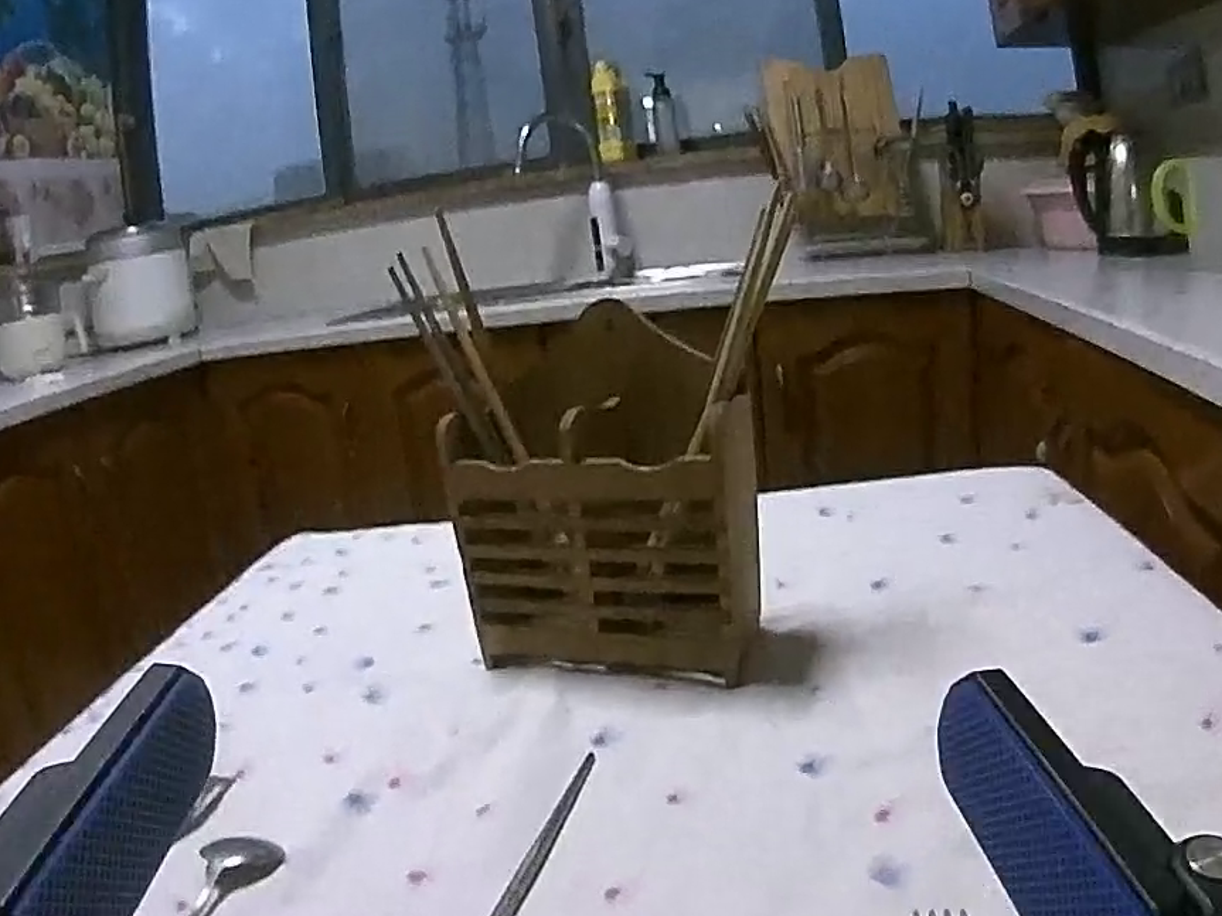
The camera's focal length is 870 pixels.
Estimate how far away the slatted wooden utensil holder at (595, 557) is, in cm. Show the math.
True span ≈ 17.4 cm
Edge pixels: (593, 308), (601, 666)
Span in pixels = √((601 − 593)² + (666 − 308)²) = 358 px
Distance from the camera = focal length × true span / span in pixels = 870 × 17.4 / 358 = 42.3 cm
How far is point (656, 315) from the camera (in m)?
1.297
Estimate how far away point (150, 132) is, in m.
2.104
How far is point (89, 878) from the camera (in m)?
0.071
